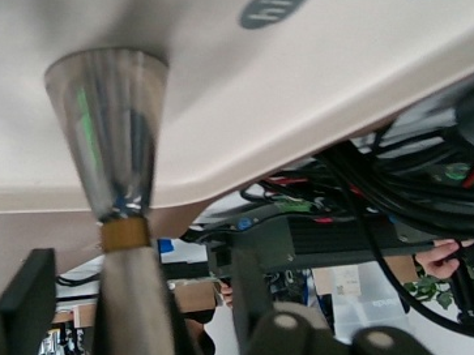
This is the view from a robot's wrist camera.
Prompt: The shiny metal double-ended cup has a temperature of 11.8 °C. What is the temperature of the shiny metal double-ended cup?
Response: The shiny metal double-ended cup is at 11.8 °C.

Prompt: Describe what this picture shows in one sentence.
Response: A shiny metal double-ended cup with a gold-colored band is near black gripper fingers, next to a smooth white surface, with black cables and people's hands in the background.

Prompt: Lateral shift needed to align the end effector with the silver jigger near <107, 131>?
Response: Left 0.4 inches.

Prompt: From the end effector's own viewpoint, up or down to point at the silver jigger near <107, 131>?
Response: Up.

Prompt: Depth of the silver jigger near <107, 131> from the viewer?
Response: 5.9 inches.

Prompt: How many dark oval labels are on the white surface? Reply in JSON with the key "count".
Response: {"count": 1}

